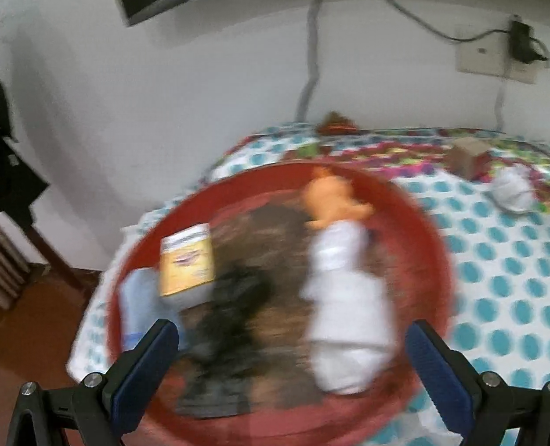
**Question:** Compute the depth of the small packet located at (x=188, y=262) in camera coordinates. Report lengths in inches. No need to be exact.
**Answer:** 10 inches

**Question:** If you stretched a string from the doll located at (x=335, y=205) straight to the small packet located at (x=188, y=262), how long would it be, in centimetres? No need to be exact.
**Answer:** 15 centimetres

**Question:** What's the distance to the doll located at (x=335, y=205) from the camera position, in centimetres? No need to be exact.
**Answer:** 24 centimetres

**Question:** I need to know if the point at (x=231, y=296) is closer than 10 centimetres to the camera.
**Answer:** no

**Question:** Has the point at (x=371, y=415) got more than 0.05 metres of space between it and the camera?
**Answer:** yes

